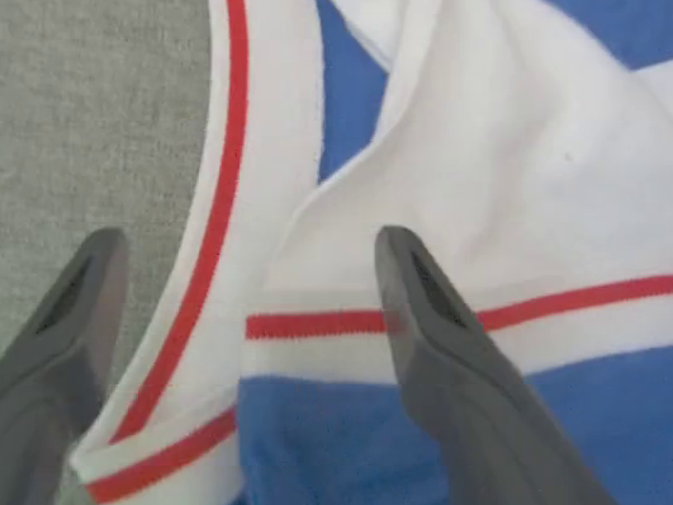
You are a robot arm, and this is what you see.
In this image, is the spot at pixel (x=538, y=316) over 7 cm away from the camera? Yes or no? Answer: yes
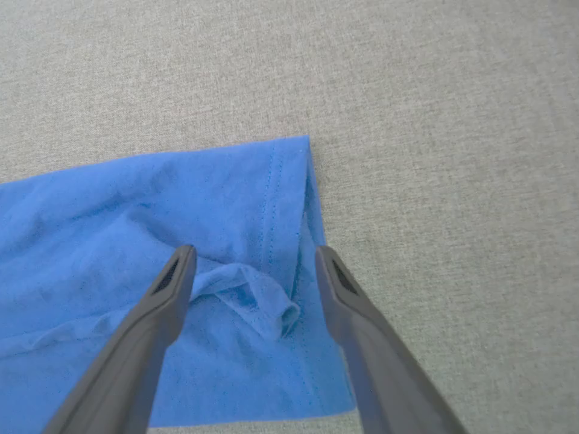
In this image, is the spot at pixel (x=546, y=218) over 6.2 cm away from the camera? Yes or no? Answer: yes
